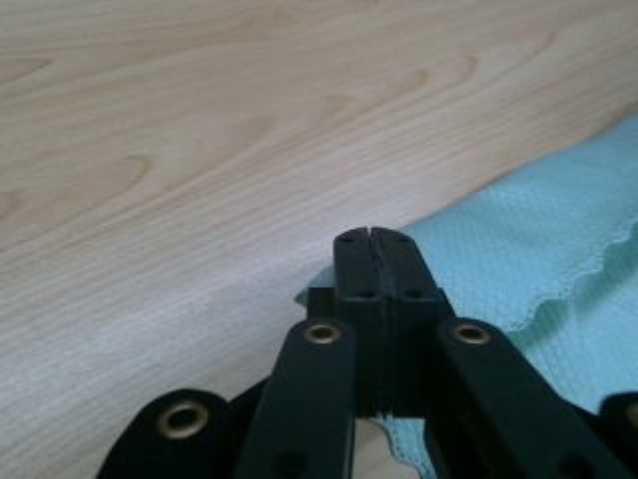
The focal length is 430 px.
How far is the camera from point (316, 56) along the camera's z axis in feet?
0.66

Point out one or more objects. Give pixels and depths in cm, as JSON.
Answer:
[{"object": "cloth", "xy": [601, 278], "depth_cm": 16.1}]

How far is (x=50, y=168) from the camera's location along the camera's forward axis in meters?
0.15

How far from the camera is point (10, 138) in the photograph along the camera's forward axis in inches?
6.10

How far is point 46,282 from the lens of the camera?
0.431 ft

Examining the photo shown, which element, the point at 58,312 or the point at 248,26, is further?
the point at 248,26

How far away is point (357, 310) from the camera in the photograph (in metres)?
0.08

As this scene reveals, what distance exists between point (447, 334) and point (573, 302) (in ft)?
0.34

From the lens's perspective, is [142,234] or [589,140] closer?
[142,234]

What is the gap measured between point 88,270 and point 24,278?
18 millimetres

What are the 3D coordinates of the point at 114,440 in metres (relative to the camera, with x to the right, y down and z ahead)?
(-0.053, 0.052, 0.113)

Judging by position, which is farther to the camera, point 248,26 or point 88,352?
point 248,26

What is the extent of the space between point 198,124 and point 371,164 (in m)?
0.07

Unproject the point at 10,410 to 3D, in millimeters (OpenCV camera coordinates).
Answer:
(-80, 44, 113)

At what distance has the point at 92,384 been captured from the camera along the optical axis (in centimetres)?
11.9

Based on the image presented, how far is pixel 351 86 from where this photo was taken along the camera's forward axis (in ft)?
0.64

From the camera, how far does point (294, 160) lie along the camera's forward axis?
0.555 feet
